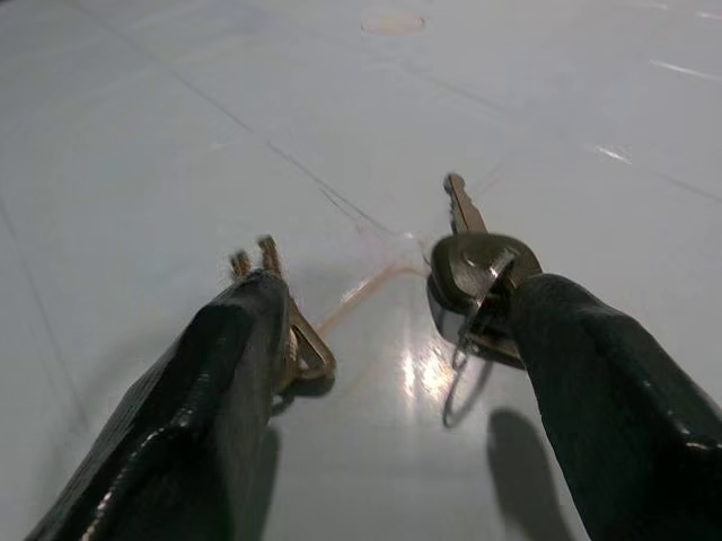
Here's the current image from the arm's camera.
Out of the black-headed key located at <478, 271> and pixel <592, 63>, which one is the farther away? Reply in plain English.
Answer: Between the black-headed key located at <478, 271> and pixel <592, 63>, the one lying at greater depth is pixel <592, 63>.
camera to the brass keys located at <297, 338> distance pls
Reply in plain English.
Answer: Along the camera's viewing axis, the brass keys located at <297, 338> is 4.9 inches out.
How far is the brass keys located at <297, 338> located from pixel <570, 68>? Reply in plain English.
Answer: Straight-line distance, the brass keys located at <297, 338> to pixel <570, 68>: 8.8 inches.
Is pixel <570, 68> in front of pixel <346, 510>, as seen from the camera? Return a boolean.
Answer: False
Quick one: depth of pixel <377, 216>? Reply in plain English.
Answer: The estimated depth of pixel <377, 216> from the camera is 6.6 inches.
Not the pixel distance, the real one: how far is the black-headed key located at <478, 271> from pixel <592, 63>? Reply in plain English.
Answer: The distance separating the black-headed key located at <478, 271> and pixel <592, 63> is roughly 7.6 inches.
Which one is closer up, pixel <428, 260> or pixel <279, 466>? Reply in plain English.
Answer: Between pixel <428, 260> and pixel <279, 466>, the lens is nearest to pixel <279, 466>.
